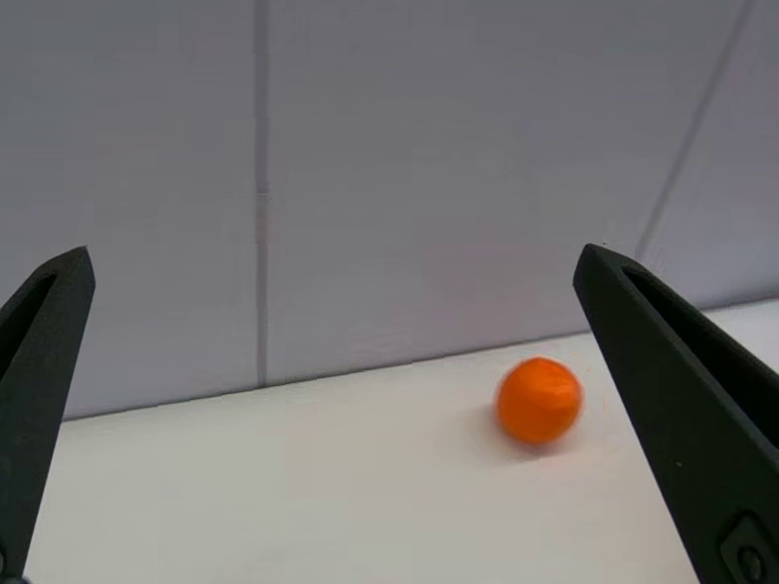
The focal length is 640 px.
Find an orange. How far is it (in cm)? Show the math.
Position in the image: (539, 394)
Edges: (507, 432), (568, 370)
Size in pixels = √((568 - 507)² + (432 - 370)²) = 87 px
Physical size ≈ 7.7 cm
Depth = focal length · physical size / size in pixels = 640 · 7.7 / 87 = 56.6 cm
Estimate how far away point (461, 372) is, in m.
0.68
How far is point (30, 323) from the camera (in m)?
0.10
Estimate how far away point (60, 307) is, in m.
0.10
